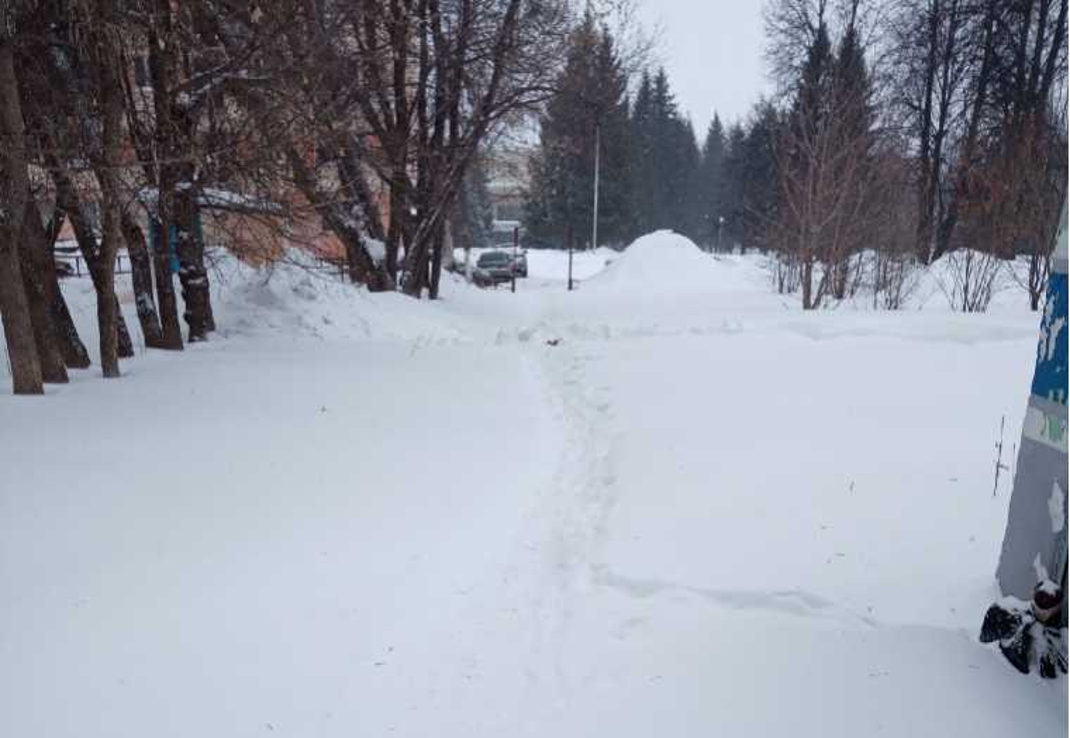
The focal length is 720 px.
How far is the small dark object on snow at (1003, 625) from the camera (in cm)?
276.7
